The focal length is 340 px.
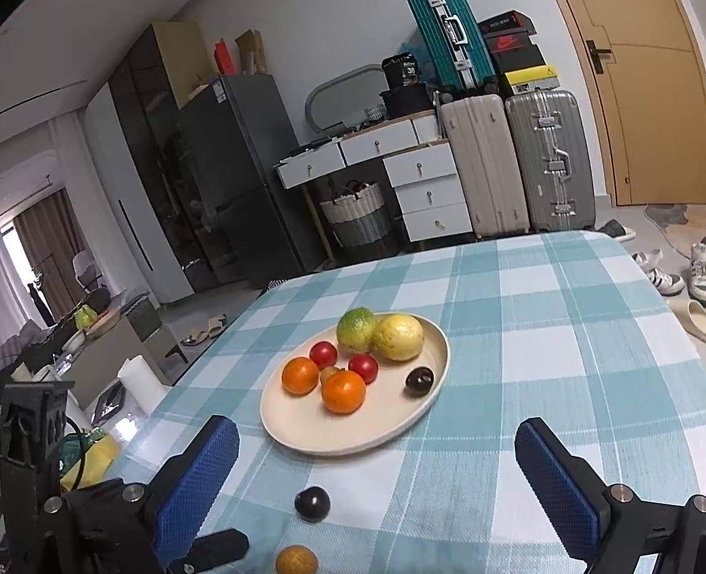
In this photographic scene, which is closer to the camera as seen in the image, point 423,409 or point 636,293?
point 423,409

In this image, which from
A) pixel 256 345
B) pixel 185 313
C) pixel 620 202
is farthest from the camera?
pixel 185 313

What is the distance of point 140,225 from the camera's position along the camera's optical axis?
105.80 inches

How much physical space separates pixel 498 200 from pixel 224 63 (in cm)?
204.1

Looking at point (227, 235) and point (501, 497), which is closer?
point (501, 497)

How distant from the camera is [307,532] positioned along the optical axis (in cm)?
19.7

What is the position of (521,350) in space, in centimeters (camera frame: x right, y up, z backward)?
(16.1, -5.8, -28.9)

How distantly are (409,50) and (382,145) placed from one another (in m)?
0.579

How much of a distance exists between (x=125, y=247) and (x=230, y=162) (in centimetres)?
185.8

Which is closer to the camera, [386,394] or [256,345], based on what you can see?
[386,394]

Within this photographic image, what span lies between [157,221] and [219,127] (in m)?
1.223

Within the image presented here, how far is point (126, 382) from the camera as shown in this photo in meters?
0.559

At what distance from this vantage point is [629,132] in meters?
1.331

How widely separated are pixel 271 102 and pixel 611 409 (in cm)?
239.6

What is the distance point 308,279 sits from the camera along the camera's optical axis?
0.703 m

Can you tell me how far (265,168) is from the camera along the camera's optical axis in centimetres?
191.8

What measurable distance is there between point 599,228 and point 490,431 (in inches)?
65.71

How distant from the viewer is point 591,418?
189 millimetres

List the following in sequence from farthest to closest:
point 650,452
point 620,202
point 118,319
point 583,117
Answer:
point 620,202, point 583,117, point 118,319, point 650,452

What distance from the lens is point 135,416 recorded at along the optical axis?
0.645 metres

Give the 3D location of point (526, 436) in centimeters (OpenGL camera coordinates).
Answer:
(5.7, -4.8, -9.1)

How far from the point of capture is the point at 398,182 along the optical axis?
65.46 inches

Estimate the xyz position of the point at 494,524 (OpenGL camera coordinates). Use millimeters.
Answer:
(86, -145, -155)
